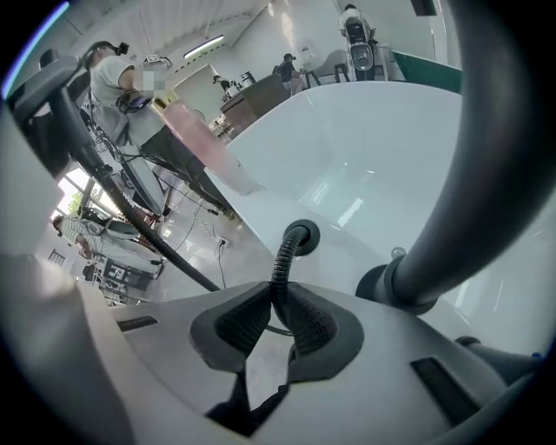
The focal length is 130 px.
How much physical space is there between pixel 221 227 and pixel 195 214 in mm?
829

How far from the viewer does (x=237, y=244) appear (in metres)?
1.050

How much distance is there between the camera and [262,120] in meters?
0.562

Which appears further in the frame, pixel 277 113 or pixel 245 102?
pixel 245 102

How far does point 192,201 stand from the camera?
208.4 centimetres

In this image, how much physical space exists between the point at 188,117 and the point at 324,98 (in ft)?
2.337

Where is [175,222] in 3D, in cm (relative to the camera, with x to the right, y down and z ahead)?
(-188.8, 7.2, 206.3)

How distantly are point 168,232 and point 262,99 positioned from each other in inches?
100.01

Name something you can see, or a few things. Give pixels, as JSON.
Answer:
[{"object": "round black holder", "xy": [301, 235]}, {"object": "ribbed black hose", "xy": [280, 271]}]

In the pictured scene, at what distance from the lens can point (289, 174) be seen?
0.694m

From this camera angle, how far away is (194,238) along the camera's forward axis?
1441 millimetres

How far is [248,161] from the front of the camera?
0.592m

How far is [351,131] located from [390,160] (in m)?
0.242

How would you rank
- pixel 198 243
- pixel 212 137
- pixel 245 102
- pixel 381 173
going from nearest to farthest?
pixel 212 137 < pixel 381 173 < pixel 245 102 < pixel 198 243

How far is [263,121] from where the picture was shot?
563mm

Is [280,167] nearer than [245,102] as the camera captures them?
Yes

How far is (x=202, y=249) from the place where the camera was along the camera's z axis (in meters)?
1.246

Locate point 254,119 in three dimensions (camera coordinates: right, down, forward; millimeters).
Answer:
(-232, -983, 1120)
